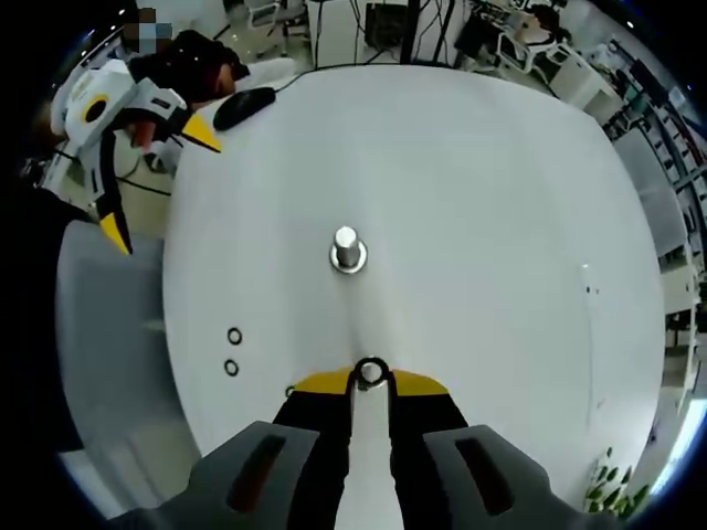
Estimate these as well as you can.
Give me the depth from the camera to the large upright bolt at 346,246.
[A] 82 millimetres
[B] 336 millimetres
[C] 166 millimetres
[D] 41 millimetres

C

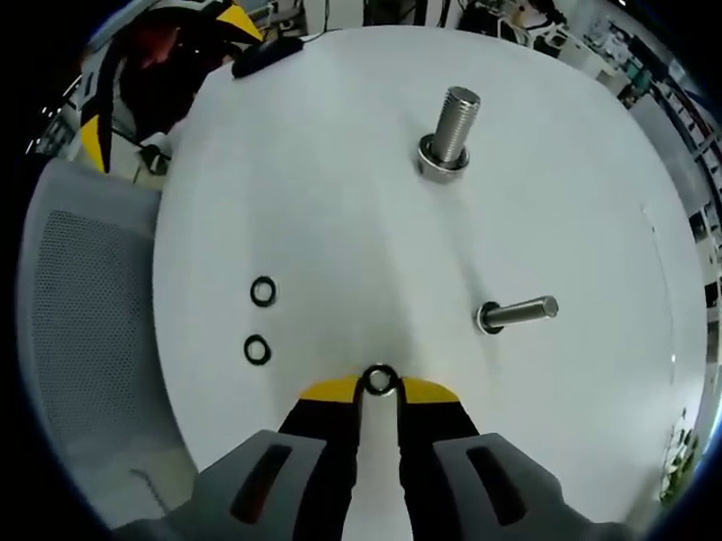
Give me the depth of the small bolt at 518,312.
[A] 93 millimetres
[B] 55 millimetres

A

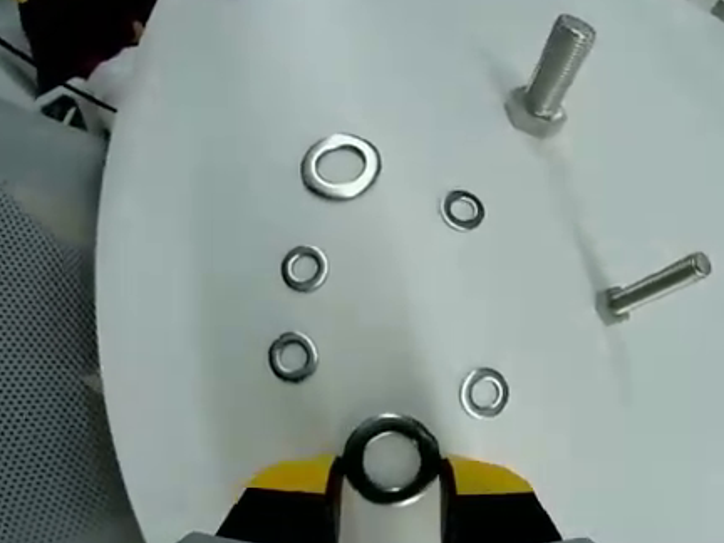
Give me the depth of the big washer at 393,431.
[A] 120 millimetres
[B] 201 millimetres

A

